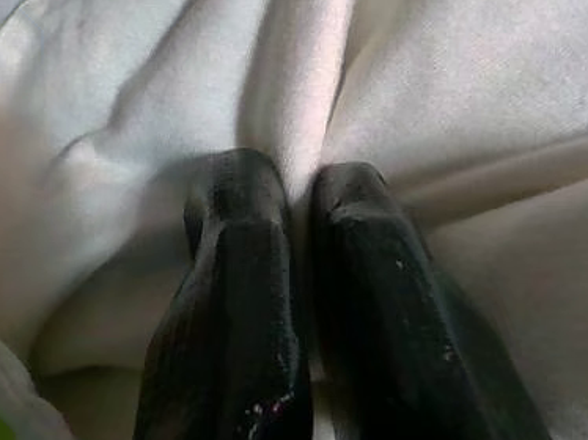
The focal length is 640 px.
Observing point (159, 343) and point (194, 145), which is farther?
point (194, 145)

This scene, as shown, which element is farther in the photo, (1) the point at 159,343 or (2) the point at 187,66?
(2) the point at 187,66

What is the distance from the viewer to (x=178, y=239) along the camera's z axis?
0.102 meters

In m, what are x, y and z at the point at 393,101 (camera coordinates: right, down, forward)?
(0.015, -0.018, 0.099)

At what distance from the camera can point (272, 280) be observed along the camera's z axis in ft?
0.218

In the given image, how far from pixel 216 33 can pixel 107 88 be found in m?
0.022

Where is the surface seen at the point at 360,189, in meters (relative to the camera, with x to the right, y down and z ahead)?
(0.009, -0.004, 0.088)

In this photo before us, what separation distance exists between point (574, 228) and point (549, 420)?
1.06 inches

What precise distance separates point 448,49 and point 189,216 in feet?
0.154

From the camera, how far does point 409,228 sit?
0.075 m

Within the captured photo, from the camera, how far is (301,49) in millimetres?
102

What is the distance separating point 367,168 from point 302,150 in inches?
0.40

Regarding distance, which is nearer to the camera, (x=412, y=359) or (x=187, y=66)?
(x=412, y=359)

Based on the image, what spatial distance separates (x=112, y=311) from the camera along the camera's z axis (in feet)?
0.331

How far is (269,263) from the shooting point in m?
0.069

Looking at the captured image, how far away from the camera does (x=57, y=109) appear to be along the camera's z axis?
11.1 centimetres

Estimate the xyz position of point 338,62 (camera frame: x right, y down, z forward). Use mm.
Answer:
(7, -26, 102)

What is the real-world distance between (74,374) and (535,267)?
7.0cm

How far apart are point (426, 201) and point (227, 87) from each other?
0.124ft

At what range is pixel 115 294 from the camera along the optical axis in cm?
10.2

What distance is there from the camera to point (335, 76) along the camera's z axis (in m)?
0.102
